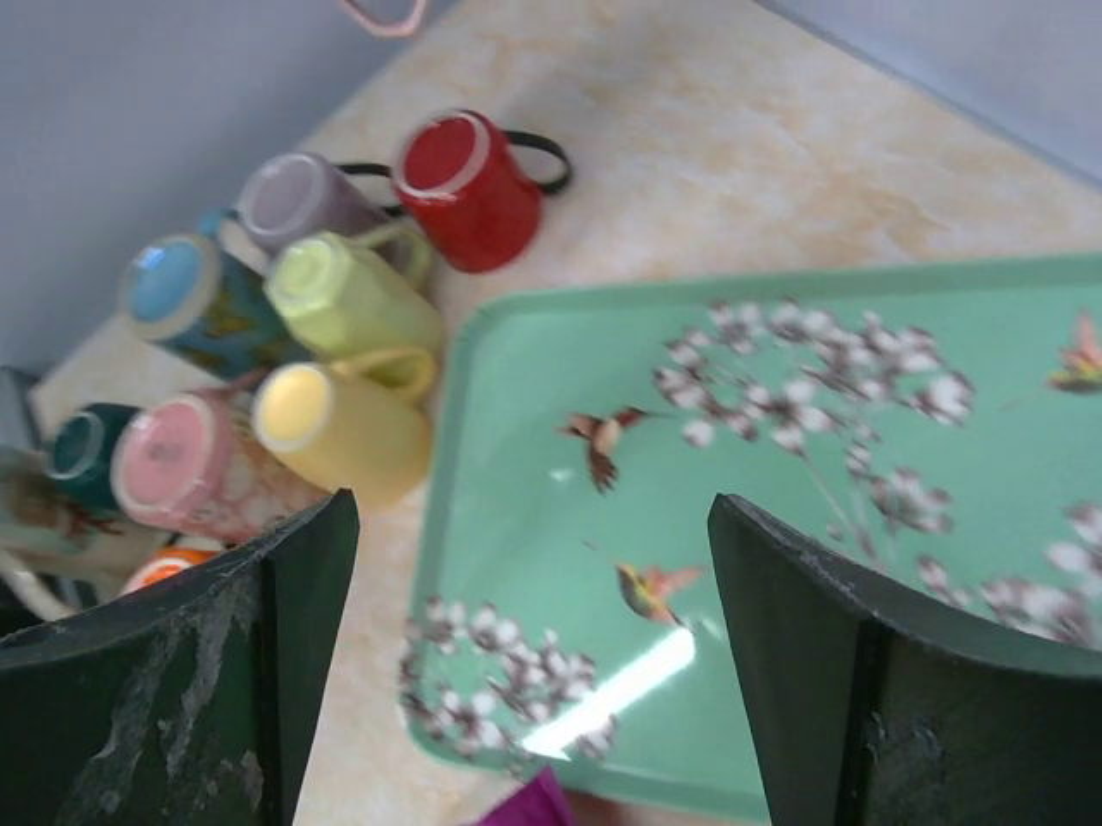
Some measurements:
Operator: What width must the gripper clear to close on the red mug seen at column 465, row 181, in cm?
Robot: approx. 10.9 centimetres
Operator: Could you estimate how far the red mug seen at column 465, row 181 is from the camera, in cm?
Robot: approx. 43.8 centimetres
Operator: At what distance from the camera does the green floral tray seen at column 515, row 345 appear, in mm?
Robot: approx. 483 millimetres
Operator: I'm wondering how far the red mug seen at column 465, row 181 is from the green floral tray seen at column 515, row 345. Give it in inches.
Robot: approx. 4.5 inches
